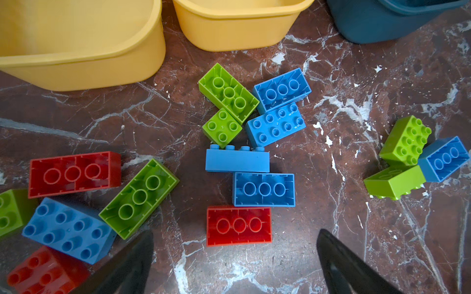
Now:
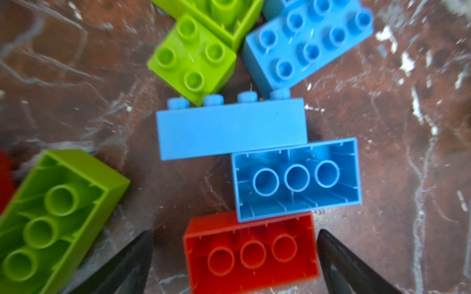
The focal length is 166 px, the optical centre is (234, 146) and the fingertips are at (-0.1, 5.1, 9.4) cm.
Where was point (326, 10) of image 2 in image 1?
[284, 115]
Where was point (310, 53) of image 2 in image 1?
[275, 133]
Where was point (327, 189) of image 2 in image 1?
[279, 197]
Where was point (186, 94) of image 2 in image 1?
[217, 142]
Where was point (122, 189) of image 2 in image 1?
[176, 184]
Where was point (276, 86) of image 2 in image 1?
[259, 144]
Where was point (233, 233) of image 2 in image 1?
[231, 212]
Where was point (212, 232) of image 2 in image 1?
[220, 209]
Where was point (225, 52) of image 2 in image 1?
[238, 126]
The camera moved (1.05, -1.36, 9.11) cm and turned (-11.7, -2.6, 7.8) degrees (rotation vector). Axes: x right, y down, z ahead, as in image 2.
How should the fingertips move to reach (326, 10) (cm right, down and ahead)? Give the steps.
Match in image 1: (284, 115)
Lens distortion: small
Without the rotation = (284, 115) rotated by (11.7, 2.6, -7.8) degrees = (289, 70)
Parallax in y = 70 - 10 = 60 px
Pixels from centre = 70 - 146 = -76 px
Depth = (focal length · move down - pixels from centre · move ahead) / parallax = (166 · (-1.36) - (-76) · 9.11) / 60 = (-225.76 - (-692.36)) / 60 = 466.6 / 60 = 7.8 cm
Right of the camera ≈ 4.3 cm
Down from the camera ≈ -6.0 cm
From the fingertips = (right, down, depth) - fingertips = (4.3, -6.0, 7.8) - (-0.1, 5.1, 9.4) = (4.4, -11.1, -1.6) cm
Is that point where the fingertips would close? no
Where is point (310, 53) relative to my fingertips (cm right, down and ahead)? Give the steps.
Match in image 1: (275, 133)
Lens distortion: small, but non-square pixels can throw off triangulation
Depth by eye ≈ 8.6 cm
Right of the camera ≈ 4.0 cm
Down from the camera ≈ -4.5 cm
From the fingertips = (right, down, depth) - fingertips = (4.0, -4.5, 8.6) - (-0.1, 5.1, 9.4) = (4.1, -9.6, -0.8) cm
Is that point where the fingertips would close? no
